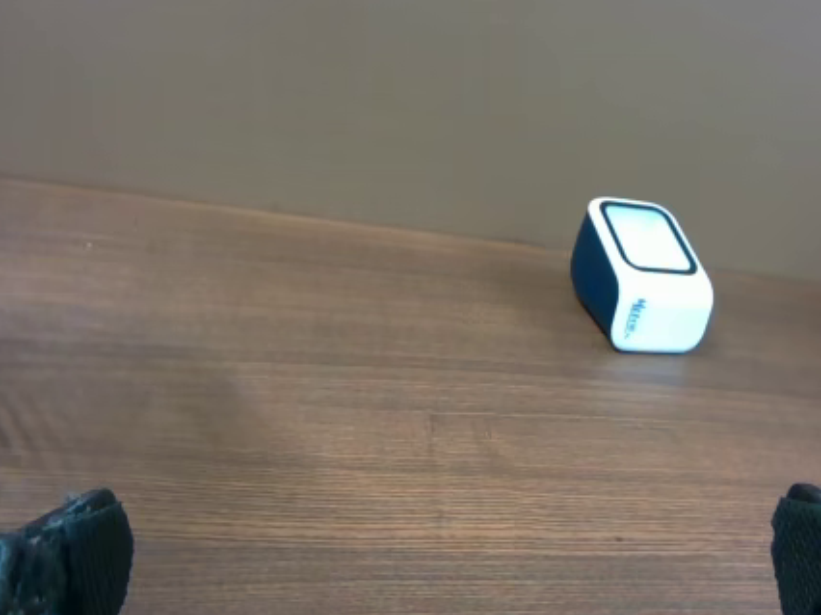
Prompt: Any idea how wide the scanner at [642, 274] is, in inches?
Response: 4.5

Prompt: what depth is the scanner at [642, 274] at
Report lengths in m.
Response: 0.493

